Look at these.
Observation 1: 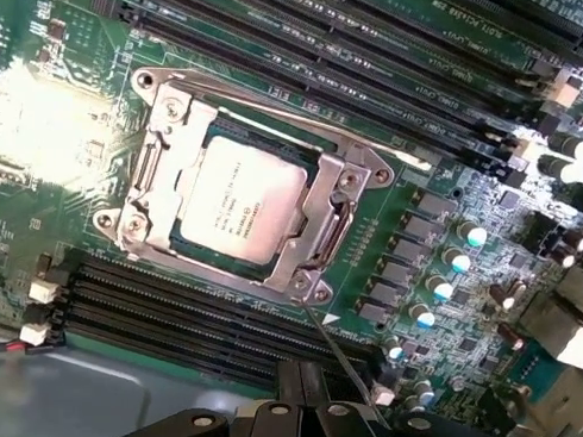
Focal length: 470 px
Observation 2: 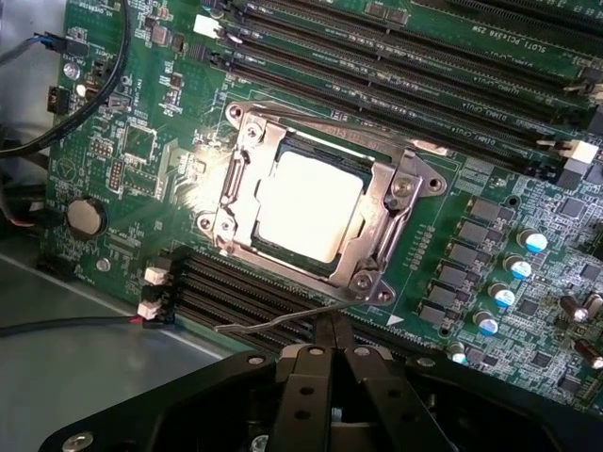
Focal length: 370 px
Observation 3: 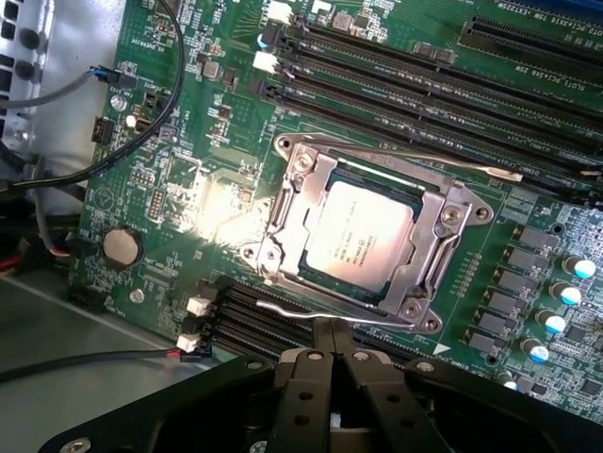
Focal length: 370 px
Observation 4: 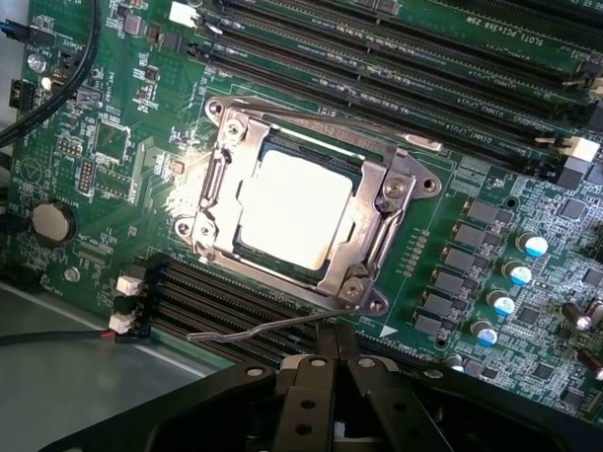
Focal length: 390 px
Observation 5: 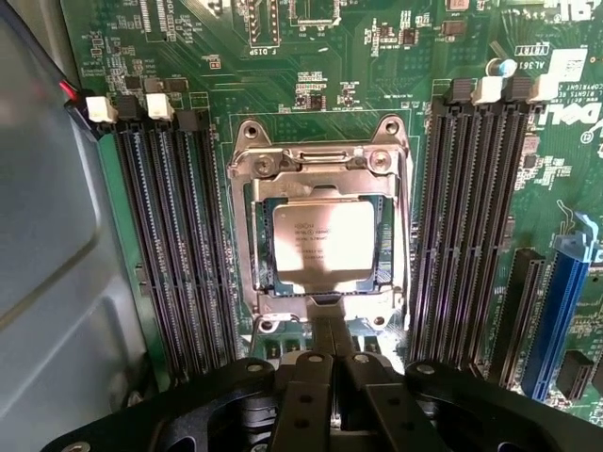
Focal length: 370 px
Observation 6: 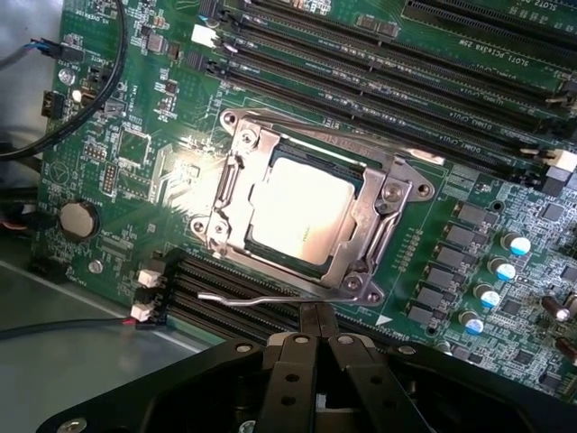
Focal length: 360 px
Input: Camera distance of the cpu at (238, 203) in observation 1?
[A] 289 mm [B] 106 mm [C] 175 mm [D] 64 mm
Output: C
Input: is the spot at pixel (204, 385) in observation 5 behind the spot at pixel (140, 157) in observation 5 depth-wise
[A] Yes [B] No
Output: B
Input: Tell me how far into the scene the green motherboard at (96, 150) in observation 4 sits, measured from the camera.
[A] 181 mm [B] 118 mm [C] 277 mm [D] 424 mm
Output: A
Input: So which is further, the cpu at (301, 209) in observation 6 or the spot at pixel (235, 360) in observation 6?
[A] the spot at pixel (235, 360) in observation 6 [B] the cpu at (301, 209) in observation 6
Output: B
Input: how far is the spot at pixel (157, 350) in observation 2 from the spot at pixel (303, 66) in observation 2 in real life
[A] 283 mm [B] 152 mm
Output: B
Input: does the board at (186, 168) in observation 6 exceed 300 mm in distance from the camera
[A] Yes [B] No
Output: B
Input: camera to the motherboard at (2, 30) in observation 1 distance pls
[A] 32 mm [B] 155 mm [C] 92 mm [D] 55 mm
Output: B
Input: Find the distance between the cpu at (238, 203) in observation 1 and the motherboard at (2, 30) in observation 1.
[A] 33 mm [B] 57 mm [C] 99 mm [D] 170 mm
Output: C
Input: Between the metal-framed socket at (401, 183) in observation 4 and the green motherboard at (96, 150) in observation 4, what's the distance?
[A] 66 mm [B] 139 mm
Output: B
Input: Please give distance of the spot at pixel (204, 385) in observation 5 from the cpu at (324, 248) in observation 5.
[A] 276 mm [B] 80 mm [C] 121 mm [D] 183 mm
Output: B
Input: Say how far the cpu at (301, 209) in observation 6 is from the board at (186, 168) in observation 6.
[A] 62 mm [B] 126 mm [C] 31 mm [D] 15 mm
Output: A
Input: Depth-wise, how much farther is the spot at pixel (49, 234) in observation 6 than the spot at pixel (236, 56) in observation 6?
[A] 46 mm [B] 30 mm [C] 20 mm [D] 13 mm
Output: A
